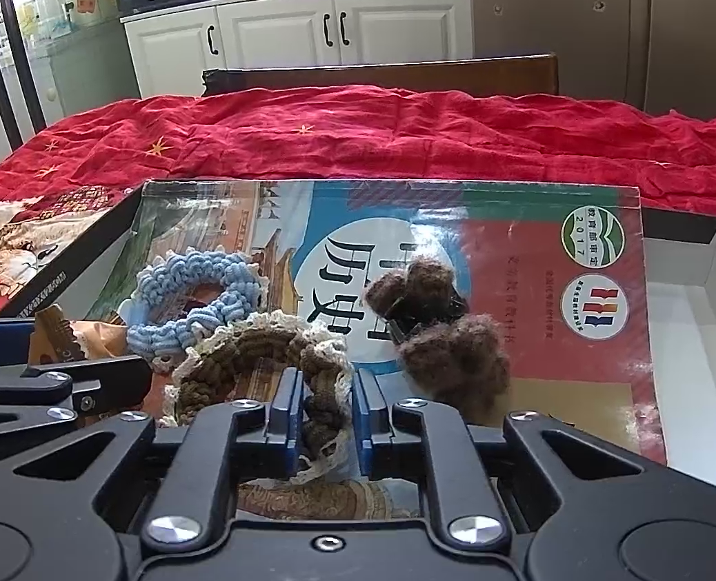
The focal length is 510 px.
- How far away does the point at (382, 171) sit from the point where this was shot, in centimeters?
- roughly 34.4 cm
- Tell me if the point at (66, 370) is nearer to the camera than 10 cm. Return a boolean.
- false
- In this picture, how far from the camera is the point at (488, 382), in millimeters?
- roughly 158 mm
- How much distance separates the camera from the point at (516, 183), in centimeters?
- roughly 22.3 cm
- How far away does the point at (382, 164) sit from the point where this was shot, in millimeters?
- roughly 347 mm
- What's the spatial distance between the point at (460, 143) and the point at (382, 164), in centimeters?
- roughly 6.0 cm
